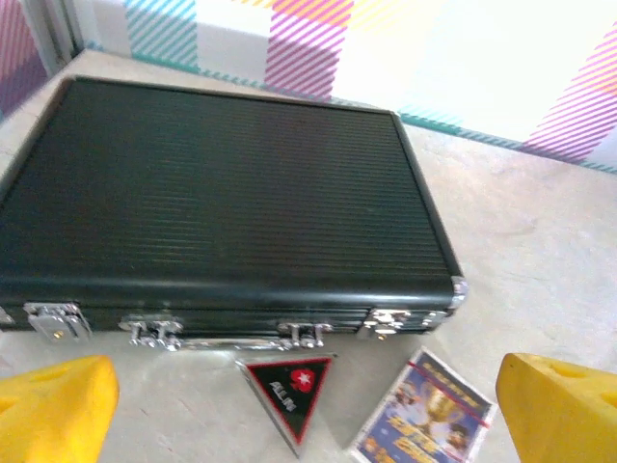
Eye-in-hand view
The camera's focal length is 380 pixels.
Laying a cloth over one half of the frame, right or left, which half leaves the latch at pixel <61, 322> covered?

left

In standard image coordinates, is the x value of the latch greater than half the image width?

no

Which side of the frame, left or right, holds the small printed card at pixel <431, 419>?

right

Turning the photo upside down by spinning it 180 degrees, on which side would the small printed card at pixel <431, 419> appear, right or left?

left

